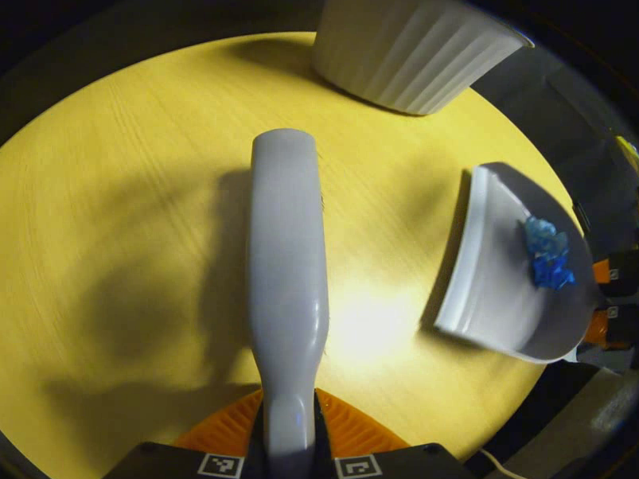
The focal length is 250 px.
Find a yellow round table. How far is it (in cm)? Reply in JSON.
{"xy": [102, 249], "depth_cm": 12.8}
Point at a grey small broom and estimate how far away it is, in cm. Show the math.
Location: (286, 257)
Endpoints: (252, 345), (324, 343)
Span in pixels = √((324 - 252)² + (345 - 343)²) = 72 px
True span ≈ 2.9 cm
Distance = focal length · true span / span in pixels = 250 · 2.9 / 72 = 10.1 cm
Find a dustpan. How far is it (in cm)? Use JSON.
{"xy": [496, 281], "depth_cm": 17.4}
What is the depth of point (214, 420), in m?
0.091
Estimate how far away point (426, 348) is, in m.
0.156
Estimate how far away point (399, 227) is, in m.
0.163
